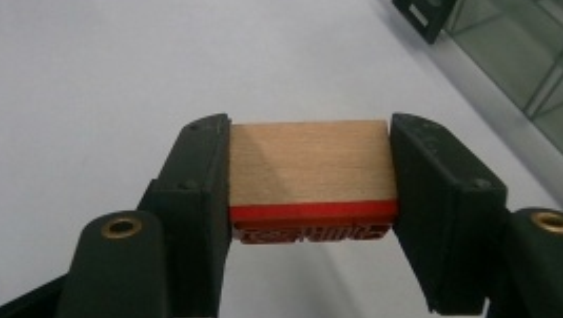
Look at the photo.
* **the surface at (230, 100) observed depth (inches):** 7.2
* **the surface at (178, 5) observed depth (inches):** 8.3
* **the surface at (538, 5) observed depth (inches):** 5.6
